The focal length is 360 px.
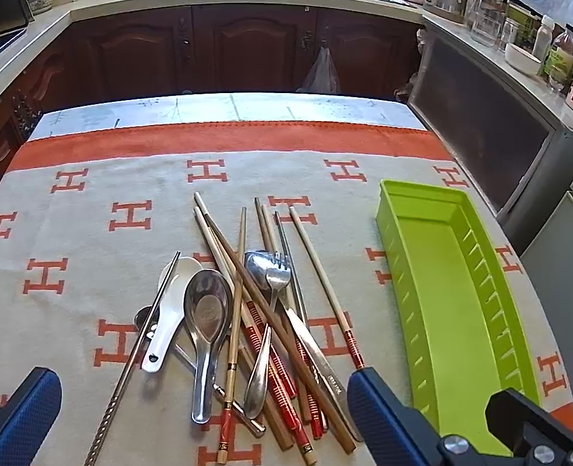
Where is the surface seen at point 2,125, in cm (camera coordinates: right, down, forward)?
(-49.1, -21.0, 47.0)

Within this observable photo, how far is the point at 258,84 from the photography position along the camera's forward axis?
105.9 centimetres

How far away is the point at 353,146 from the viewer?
493mm

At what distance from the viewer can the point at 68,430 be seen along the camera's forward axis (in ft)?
0.661

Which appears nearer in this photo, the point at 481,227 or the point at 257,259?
the point at 257,259

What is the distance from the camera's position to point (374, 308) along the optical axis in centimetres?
32.0

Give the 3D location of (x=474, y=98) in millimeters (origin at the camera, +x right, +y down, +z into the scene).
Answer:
(533, -369, 838)

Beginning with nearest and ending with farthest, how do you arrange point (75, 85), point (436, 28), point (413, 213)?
point (413, 213) → point (75, 85) → point (436, 28)

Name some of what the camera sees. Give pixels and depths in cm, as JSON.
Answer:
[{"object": "single metal chopstick", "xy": [127, 374], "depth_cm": 24.1}, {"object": "big metal spoon", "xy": [207, 323], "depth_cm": 27.7}, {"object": "worktop", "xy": [123, 177], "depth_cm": 39.4}, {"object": "white ceramic spoon", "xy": [169, 317], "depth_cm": 26.9}, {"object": "orange-and-grey blanket", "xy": [76, 230], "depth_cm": 33.2}]

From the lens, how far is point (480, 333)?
1.031ft

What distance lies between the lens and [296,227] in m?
0.373

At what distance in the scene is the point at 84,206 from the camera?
0.355 m

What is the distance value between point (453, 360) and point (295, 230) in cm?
20.4

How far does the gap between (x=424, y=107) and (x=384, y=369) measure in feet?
3.344

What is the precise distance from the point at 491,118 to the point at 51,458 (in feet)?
3.430

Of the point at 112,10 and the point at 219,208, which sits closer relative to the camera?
the point at 219,208

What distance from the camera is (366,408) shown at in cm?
9.9

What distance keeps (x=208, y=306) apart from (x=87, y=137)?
1.116 feet
